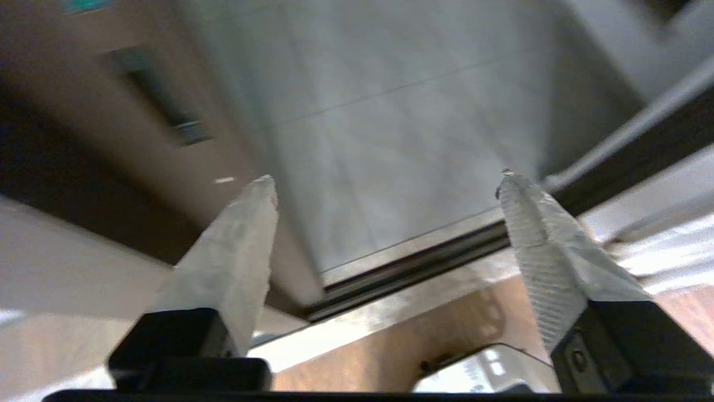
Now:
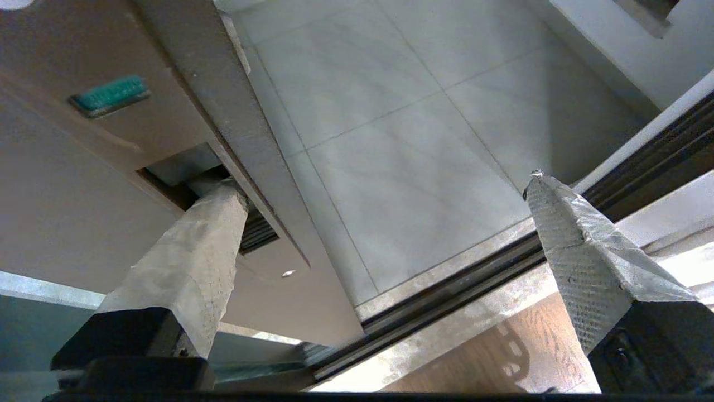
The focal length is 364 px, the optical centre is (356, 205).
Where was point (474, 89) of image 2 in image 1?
[484, 74]
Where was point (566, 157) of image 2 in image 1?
[560, 145]
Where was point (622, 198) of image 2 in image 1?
[603, 187]
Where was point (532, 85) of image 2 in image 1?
[538, 77]
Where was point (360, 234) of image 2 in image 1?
[363, 196]
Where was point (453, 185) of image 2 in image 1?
[454, 160]
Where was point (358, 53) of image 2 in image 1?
[378, 26]
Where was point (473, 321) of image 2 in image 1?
[459, 284]
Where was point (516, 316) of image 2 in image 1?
[498, 284]
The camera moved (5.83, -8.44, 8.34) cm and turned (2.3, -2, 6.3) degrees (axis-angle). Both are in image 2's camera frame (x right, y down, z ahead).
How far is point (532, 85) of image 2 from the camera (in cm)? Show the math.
In image 1: (538, 77)
Lens distortion: small
With the camera's turn undone = (538, 77) rotated by (-2.3, 2, -6.3) degrees = (537, 71)
Shift in y = 71 - 85 = -14 px
Pixels from centre = 71 - 205 = -134 px
Depth = (focal length * move down - pixels from centre * move ahead) / shift = (364 * (-8.44) - (-134) * 8.34) / (-14) = (-3072.16 - (-1117.56)) / (-14) = -1954.6 / (-14) = 139.6 cm
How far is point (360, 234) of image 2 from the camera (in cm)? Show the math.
In image 1: (363, 196)
Lens distortion: small
With the camera's turn undone = (363, 196) rotated by (-2.3, 2, -6.3) degrees = (375, 209)
Shift in y = 209 - 234 = -25 px
Pixels from centre = 209 - 205 = 4 px
Depth = (focal length * move down - pixels from centre * move ahead) / shift = (364 * (-8.44) - 4 * 8.34) / (-25) = (-3072.16 - 33.36) / (-25) = -3105.52 / (-25) = 124.2 cm
